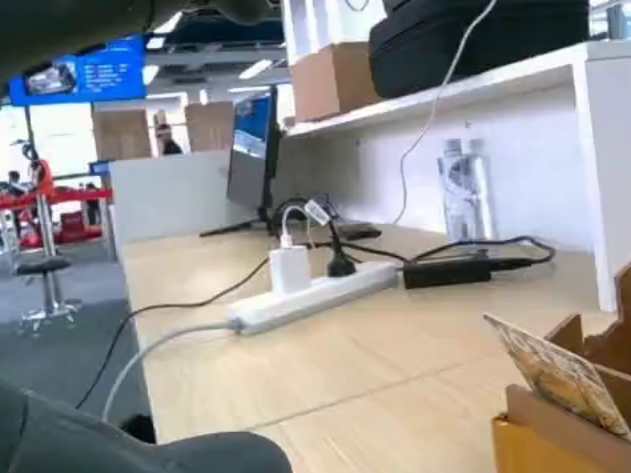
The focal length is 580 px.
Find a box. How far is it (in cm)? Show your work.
Location: (333, 87)
Endpoints: (324, 49), (339, 113)
Span in pixels = sqrt((339 - 324)**2 + (113 - 49)**2) = 66 px
Actual span ~ 11.5 cm
Distance from the camera = focal length * actual span / span in pixels = 580 * 11.5 / 66 = 101.1 cm
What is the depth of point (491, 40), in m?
0.627
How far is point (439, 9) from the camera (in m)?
0.627
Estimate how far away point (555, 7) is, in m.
0.634
